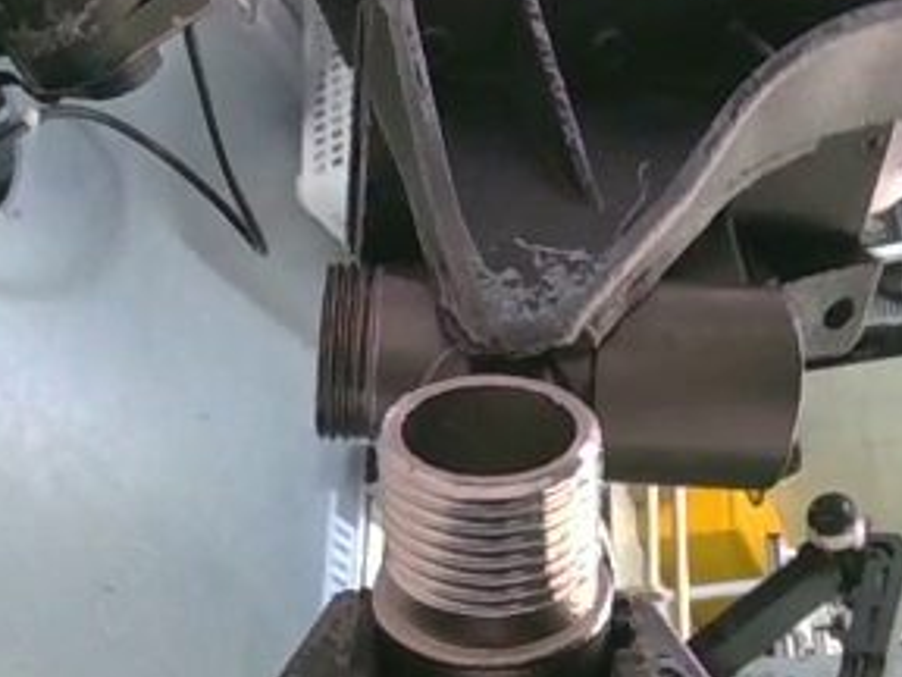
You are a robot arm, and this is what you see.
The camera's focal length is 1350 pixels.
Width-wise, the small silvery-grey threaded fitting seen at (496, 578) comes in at 2 centimetres.
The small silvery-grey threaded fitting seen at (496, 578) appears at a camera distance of 12 centimetres.
